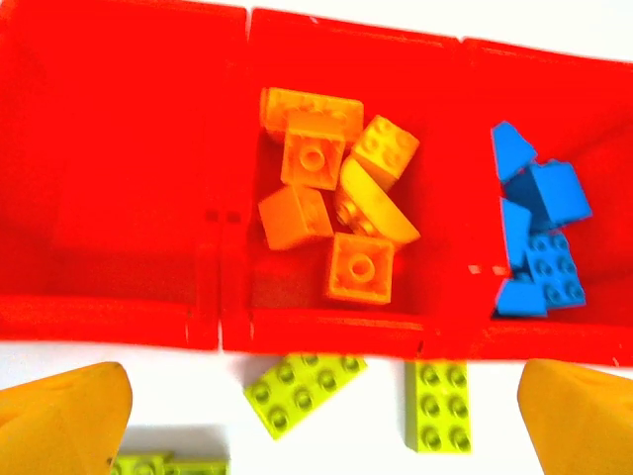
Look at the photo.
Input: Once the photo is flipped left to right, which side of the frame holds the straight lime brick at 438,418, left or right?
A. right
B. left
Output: B
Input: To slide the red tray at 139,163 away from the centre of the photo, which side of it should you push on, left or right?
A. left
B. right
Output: B
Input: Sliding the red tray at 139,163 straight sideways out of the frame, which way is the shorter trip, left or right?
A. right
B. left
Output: B
